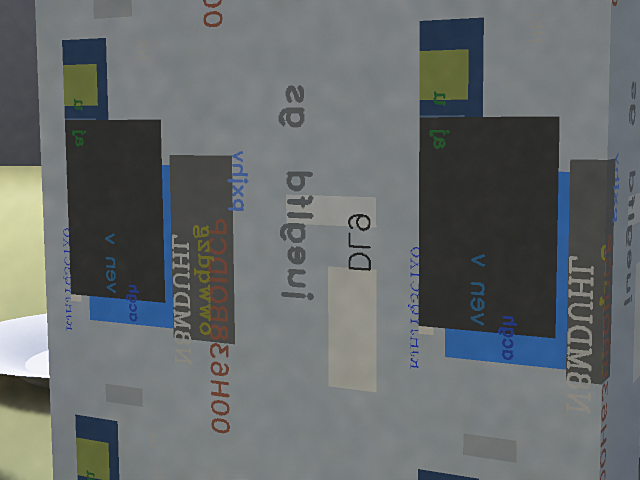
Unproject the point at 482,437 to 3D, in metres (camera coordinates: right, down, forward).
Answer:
(0.046, 0.056, 0.295)

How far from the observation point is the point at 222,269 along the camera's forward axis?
0.330 metres

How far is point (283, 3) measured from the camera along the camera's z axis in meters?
0.310

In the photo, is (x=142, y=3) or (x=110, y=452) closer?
(x=142, y=3)

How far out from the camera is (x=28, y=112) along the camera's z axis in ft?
10.139

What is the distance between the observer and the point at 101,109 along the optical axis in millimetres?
345

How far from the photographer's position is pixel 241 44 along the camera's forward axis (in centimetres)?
31.8

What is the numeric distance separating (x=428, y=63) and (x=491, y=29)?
20 mm

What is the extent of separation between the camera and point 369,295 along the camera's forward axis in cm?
30.7

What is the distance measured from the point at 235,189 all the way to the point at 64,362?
0.313ft

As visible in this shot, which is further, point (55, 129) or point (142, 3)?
point (55, 129)

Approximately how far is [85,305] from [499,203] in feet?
0.500

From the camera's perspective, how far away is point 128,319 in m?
0.350

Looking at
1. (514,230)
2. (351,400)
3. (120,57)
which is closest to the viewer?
(514,230)

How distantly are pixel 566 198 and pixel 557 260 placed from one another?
17 millimetres

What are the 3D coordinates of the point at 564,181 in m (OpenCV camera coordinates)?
(0.065, -0.016, 0.277)

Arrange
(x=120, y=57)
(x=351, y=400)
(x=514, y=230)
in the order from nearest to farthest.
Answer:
1. (x=514, y=230)
2. (x=351, y=400)
3. (x=120, y=57)

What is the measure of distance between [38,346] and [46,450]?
17.2cm

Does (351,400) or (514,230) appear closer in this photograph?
(514,230)

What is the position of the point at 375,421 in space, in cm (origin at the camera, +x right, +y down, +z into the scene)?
(1.7, 5.4, 31.0)

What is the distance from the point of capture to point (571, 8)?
0.271 metres

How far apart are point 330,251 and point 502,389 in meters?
0.065

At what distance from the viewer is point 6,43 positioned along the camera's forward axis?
120.61 inches
